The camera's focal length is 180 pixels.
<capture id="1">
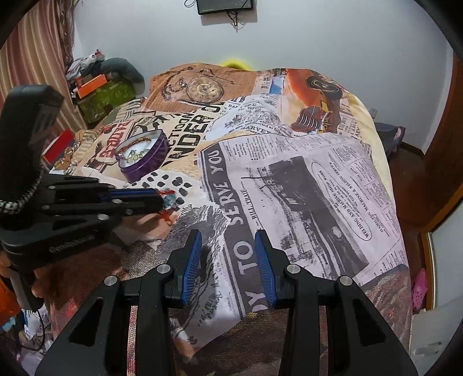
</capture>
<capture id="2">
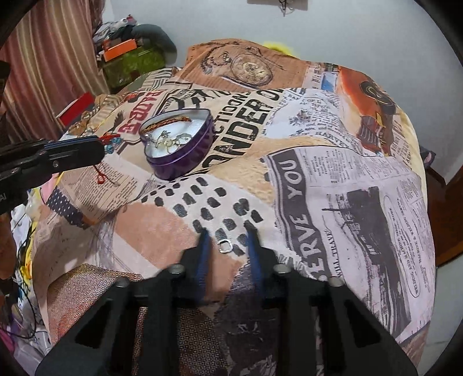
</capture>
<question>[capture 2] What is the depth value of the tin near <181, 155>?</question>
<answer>18.2 cm</answer>
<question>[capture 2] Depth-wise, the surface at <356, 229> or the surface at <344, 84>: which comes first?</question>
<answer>the surface at <356, 229></answer>
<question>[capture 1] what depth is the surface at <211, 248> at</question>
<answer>13.9 cm</answer>
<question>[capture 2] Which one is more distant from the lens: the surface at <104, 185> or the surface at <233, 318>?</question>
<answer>the surface at <104, 185></answer>
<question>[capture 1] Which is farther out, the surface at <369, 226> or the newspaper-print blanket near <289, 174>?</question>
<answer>the newspaper-print blanket near <289, 174></answer>
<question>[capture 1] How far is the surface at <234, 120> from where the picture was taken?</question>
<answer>31.7 cm</answer>
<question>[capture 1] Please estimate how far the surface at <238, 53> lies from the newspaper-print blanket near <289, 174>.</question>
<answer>132.5 cm</answer>
